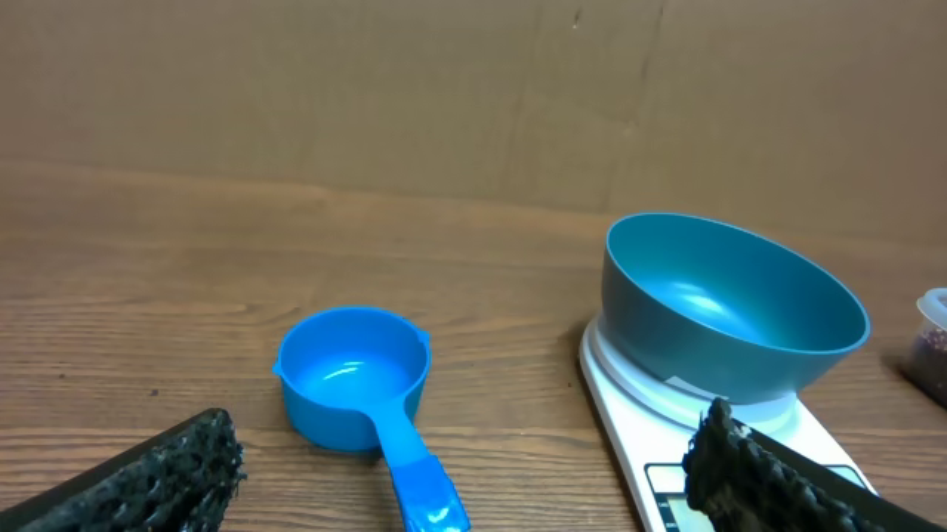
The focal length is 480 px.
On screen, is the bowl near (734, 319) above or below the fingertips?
Above.

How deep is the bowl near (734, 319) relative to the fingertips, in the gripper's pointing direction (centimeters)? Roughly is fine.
25 centimeters.

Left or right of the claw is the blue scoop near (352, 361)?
Left.

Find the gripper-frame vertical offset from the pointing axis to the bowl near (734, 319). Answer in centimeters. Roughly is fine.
13 centimeters down.

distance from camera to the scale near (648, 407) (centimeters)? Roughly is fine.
31 centimeters.

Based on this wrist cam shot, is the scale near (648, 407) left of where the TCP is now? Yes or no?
No.

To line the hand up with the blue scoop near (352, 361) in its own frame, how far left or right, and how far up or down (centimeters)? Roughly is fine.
8 centimeters left and 13 centimeters down.

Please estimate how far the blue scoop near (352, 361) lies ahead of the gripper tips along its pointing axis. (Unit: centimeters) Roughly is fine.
19 centimeters.

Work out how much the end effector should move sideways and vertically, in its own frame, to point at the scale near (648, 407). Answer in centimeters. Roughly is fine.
11 centimeters right and 15 centimeters down.

